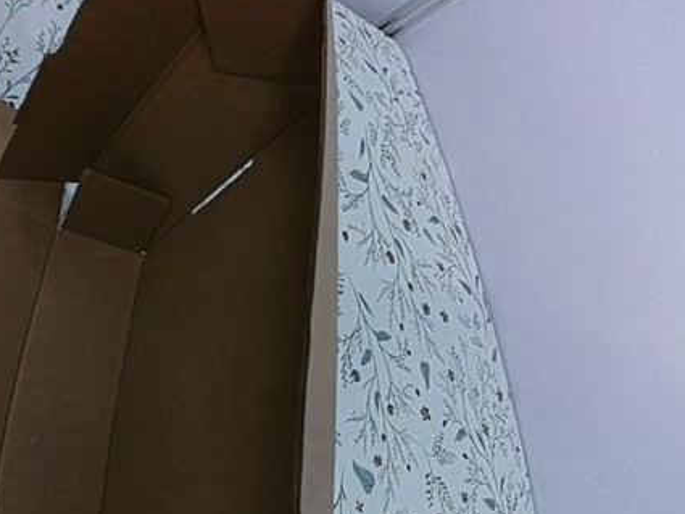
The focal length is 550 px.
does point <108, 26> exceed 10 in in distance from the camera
Nope.

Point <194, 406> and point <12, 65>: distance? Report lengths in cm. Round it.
28 cm.

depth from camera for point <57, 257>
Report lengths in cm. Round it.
29 cm.

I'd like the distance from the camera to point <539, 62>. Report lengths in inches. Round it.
30 in.

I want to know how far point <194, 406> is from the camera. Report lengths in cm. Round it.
22 cm.

